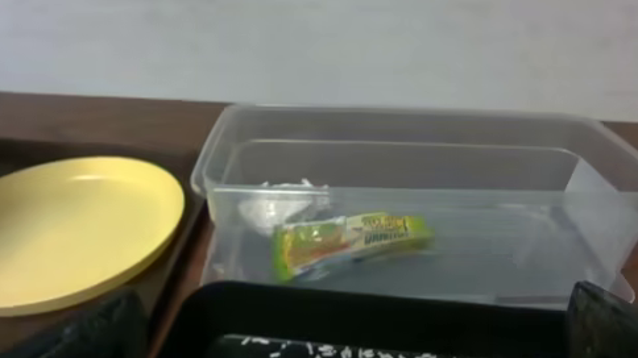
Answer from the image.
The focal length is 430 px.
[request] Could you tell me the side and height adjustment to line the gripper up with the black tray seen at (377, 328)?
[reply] Move 1.9cm to the right and 13.4cm down to align with the black tray seen at (377, 328).
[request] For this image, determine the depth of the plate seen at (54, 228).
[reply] The plate seen at (54, 228) sits about 35.5cm away.
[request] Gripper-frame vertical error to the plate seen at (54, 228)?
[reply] The TCP, moving up or down in the gripper's frame to center on the plate seen at (54, 228), needs to go 12.3cm down.
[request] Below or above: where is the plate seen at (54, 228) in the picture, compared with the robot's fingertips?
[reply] In the picture, the plate seen at (54, 228) is above the robot's fingertips.
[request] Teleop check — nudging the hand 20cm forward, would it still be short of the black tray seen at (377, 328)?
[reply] no
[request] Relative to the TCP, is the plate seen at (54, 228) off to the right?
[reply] no
